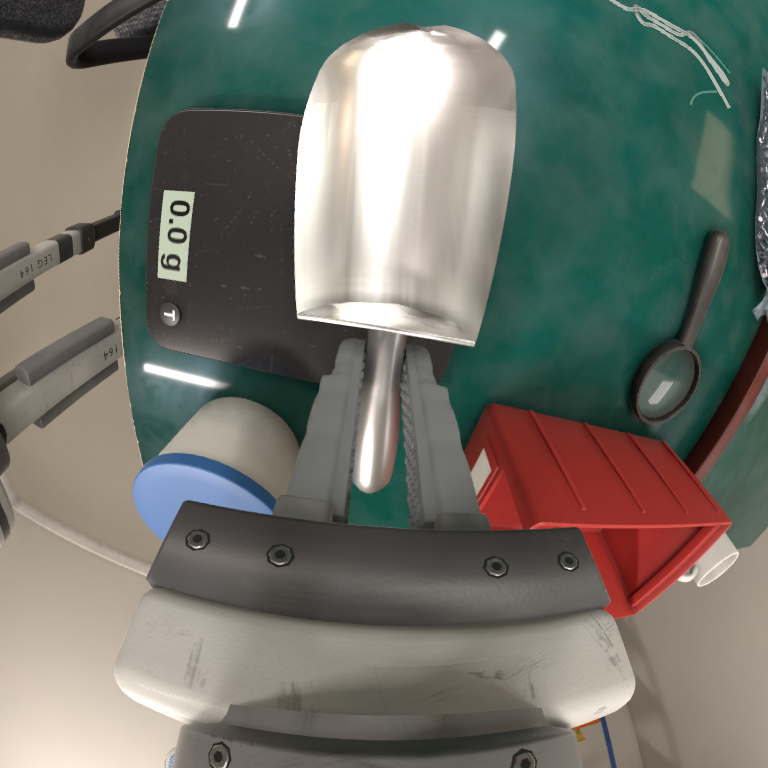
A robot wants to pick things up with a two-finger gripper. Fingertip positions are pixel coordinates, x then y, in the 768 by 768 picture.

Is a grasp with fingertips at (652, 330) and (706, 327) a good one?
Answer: Yes

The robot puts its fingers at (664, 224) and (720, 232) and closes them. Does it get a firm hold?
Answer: No

